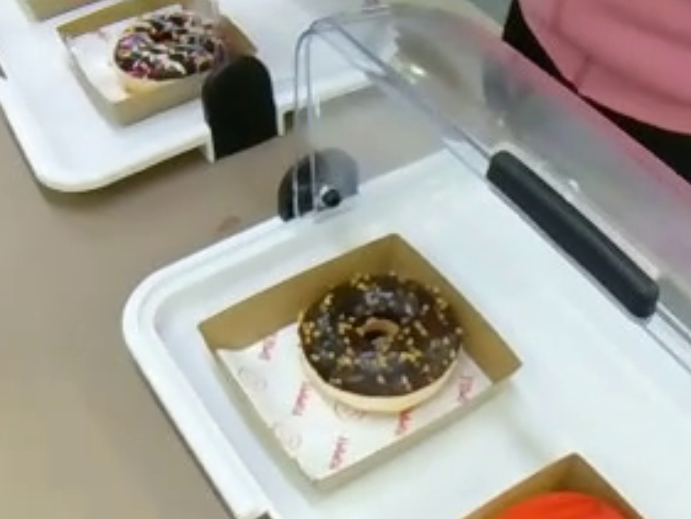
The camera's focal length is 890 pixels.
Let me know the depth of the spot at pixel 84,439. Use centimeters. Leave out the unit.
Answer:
50
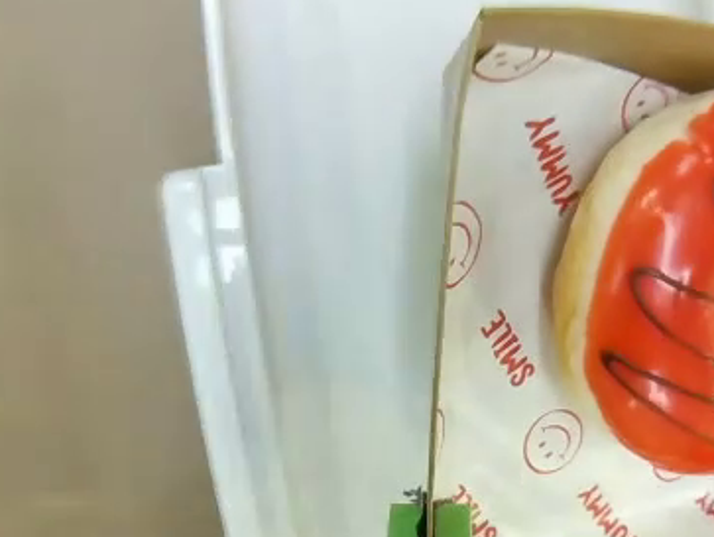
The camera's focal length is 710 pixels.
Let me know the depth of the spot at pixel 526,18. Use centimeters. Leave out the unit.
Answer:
15
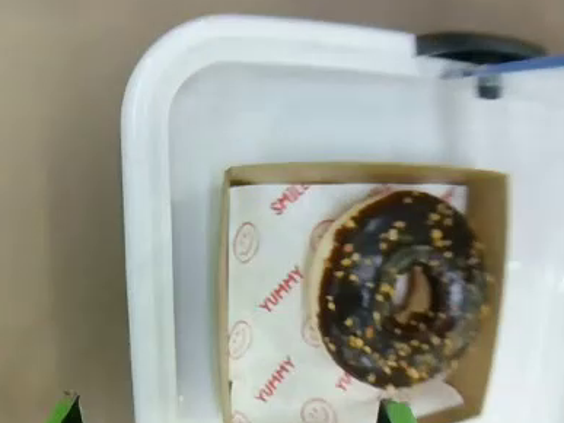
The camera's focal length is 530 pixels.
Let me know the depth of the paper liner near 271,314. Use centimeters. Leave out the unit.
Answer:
24
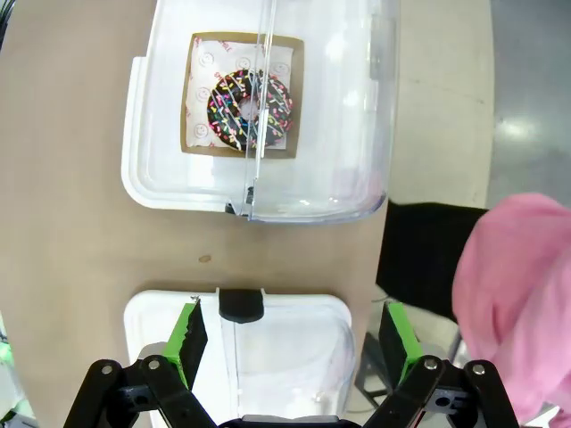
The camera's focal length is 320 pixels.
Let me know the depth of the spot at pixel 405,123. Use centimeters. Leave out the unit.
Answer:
131
